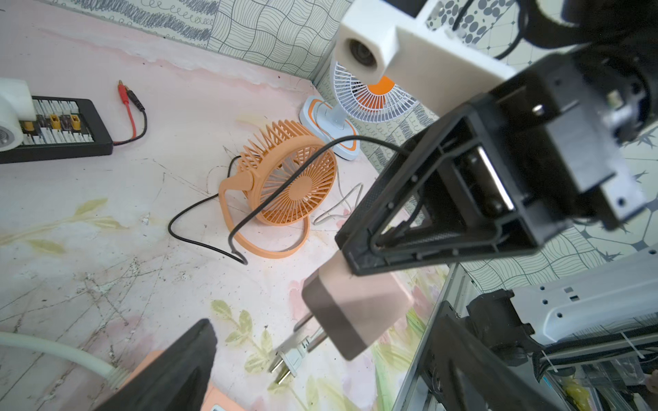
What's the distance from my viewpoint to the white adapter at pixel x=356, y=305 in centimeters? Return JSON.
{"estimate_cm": 12.0}
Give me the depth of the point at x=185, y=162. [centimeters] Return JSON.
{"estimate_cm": 32.7}
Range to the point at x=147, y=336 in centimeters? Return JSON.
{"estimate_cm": 20.7}
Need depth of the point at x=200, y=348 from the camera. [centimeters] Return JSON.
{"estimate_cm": 8.5}
